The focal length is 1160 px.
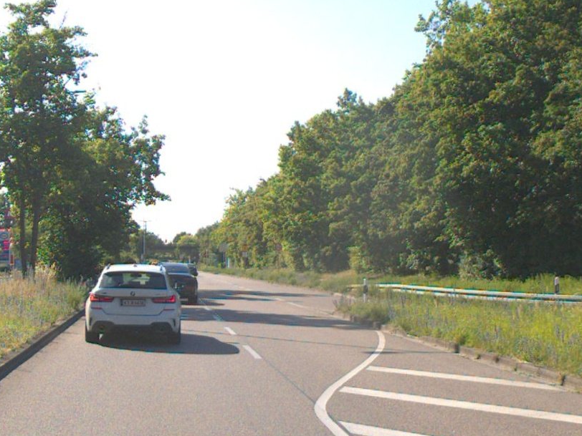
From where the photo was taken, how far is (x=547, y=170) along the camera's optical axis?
48.7m

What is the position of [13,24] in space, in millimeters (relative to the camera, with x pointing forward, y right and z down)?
(41543, -10071, -6690)

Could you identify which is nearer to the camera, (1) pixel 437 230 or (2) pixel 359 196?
(1) pixel 437 230

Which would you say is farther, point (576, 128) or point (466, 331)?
point (576, 128)

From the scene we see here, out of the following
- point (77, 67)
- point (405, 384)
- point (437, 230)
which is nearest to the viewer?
point (405, 384)

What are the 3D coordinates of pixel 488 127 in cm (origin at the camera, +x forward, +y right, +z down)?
(4939, 822, -360)

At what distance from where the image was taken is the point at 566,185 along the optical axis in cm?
4821

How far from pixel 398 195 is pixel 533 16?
14.1 m

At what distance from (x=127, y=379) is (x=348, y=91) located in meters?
65.4

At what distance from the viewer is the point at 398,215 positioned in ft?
218

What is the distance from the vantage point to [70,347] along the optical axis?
19.9m

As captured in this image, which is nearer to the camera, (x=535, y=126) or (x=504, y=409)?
(x=504, y=409)

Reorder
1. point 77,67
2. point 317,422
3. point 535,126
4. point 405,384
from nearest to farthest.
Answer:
point 317,422, point 405,384, point 77,67, point 535,126

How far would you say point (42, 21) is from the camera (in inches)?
1649

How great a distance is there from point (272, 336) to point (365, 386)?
9813mm

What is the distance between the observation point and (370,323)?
29731mm

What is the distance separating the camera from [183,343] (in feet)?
70.9

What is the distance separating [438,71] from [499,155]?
210 inches

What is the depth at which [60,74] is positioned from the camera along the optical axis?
135 ft

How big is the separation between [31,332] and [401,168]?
1493 inches

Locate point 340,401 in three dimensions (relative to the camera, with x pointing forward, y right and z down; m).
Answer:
(13.04, 0.56, 1.98)

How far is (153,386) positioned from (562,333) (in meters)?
6.77

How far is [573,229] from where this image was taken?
49756 millimetres
